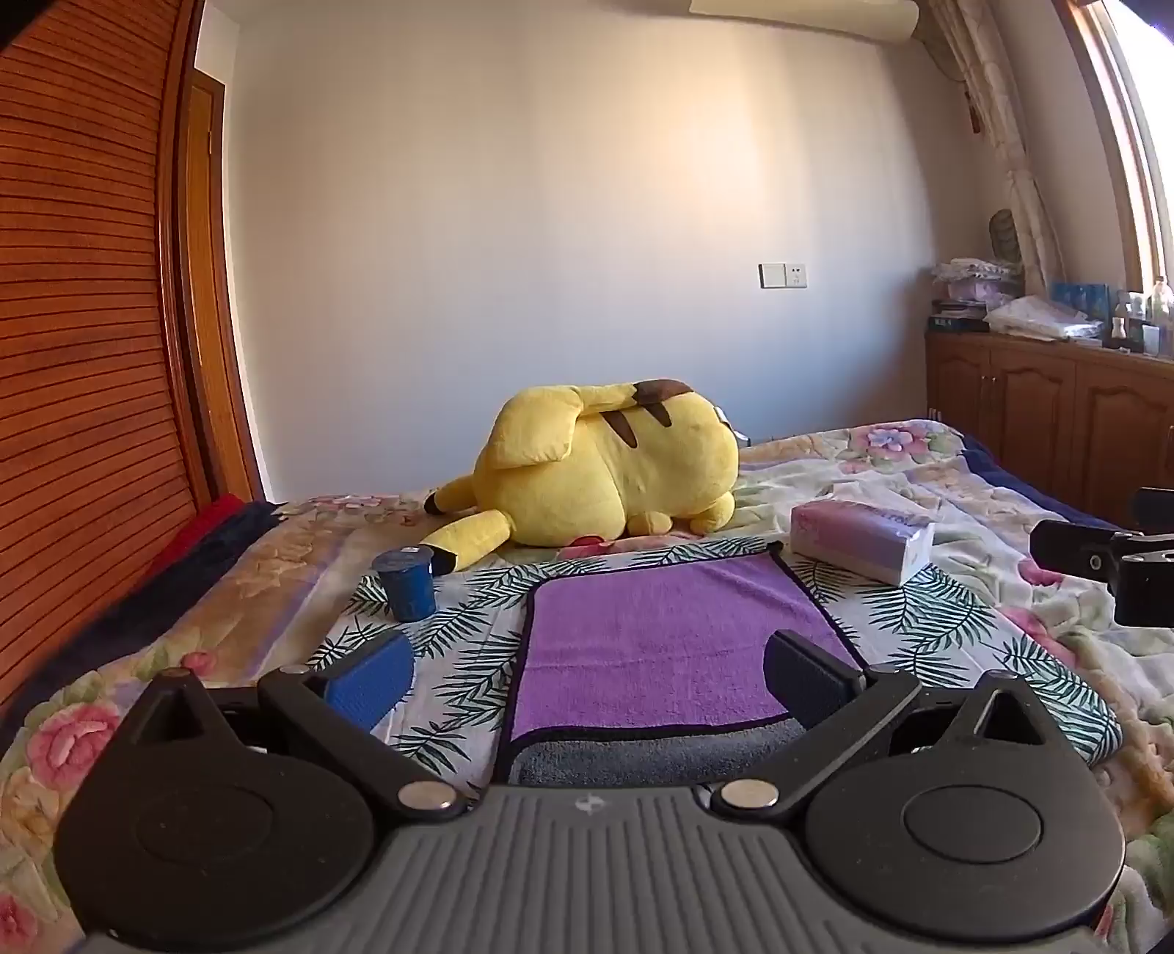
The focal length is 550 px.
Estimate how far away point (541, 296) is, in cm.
165.2
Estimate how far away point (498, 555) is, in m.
0.73
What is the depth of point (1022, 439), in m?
1.26
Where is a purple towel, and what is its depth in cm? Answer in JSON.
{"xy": [660, 646], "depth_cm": 46.6}
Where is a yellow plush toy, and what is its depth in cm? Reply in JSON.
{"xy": [609, 470], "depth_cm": 75.7}
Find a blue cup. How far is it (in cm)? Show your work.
Position in the image: (405, 583)
Edge pixels: (402, 548), (413, 623)
Size in pixels = sqrt((413 - 402)**2 + (623 - 548)**2) = 76 px
True size ~ 8.2 cm
Depth = focal length * true size / size in pixels = 550 * 8.2 / 76 = 59.3 cm
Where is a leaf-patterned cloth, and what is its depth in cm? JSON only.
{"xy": [469, 660], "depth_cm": 47.8}
